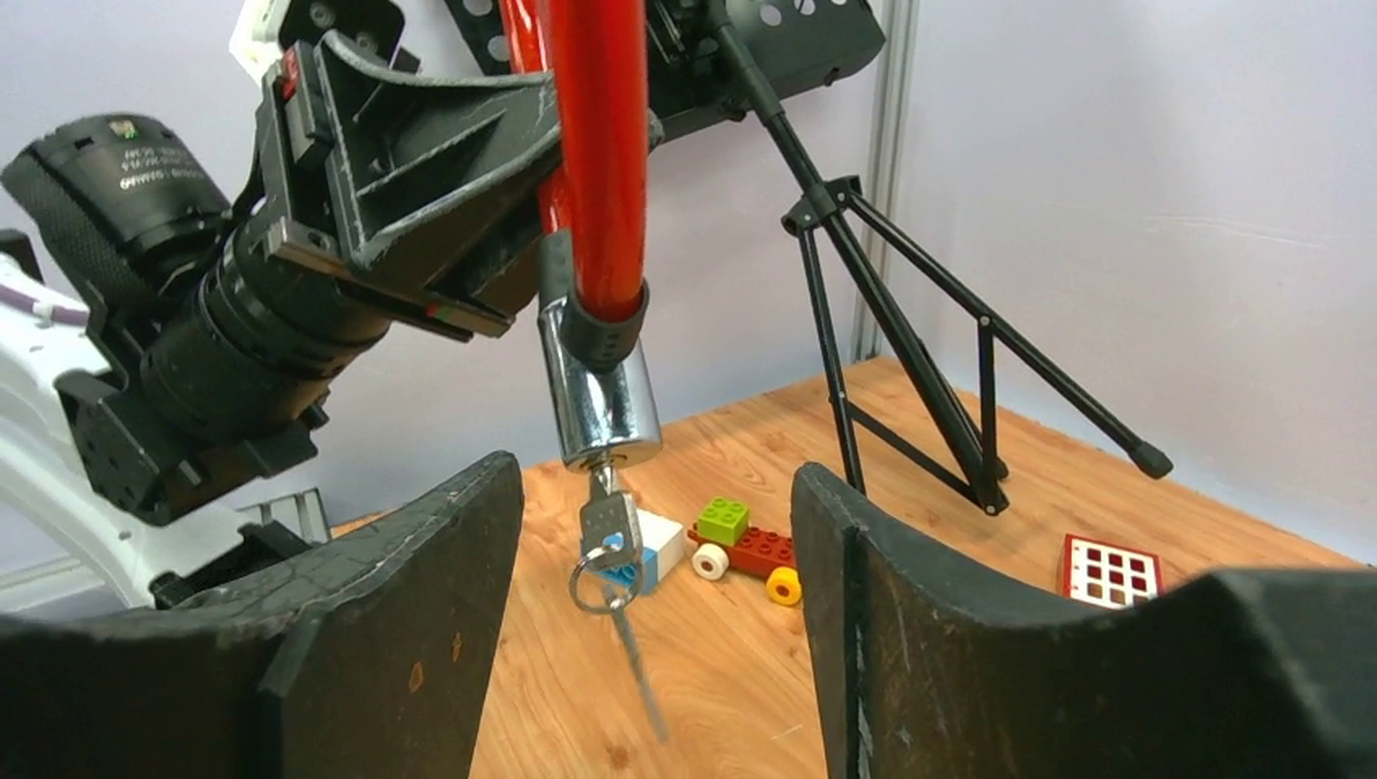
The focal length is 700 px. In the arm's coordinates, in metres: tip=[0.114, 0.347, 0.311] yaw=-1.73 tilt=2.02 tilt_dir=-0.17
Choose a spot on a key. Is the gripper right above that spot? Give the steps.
Key: at (608, 521)
Spot straight below the gripper: (653, 469)
Gap right in the image ≈ -0.011 m
Gap up in the image ≈ 0.001 m
Image right, in the arm's axes = (cos(yaw), sin(yaw)) = (cos(-1.73), sin(-1.73)) = (-0.159, -0.987)
Image up, in the arm's axes = (-sin(yaw), cos(yaw)) = (0.987, -0.159)
Move = gap right * image right + gap up * image up = -0.011 * (-0.159, -0.987) + 0.001 * (0.987, -0.159) = (0.003, 0.011) m
Goal = tip + move = (0.114, 0.347) + (0.003, 0.011) = (0.117, 0.358) m
Length of the move = sqrt(0.003^2 + 0.011^2) = 0.011 m
Lined up (within 0.02 m)? 0.011 < 0.02, so yes
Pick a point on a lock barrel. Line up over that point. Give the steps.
Lock barrel: at (596, 400)
Spot straight below the gripper: (653, 469)
Gap right in the image ≈ -0.013 m
Gap up in the image ≈ 0.013 m
Image right, in the arm's axes = (cos(yaw), sin(yaw)) = (cos(-1.73), sin(-1.73)) = (-0.159, -0.987)
Image up, in the arm's axes = (-sin(yaw), cos(yaw)) = (0.987, -0.159)
Move = gap right * image right + gap up * image up = -0.013 * (-0.159, -0.987) + 0.013 * (0.987, -0.159) = (0.015, 0.011) m
Goal = tip + move = (0.114, 0.347) + (0.015, 0.011) = (0.129, 0.358) m
Length of the move = sqrt(0.015^2 + 0.011^2) = 0.019 m
Already lined up (within 0.02 m)? 0.019 < 0.02, so yes
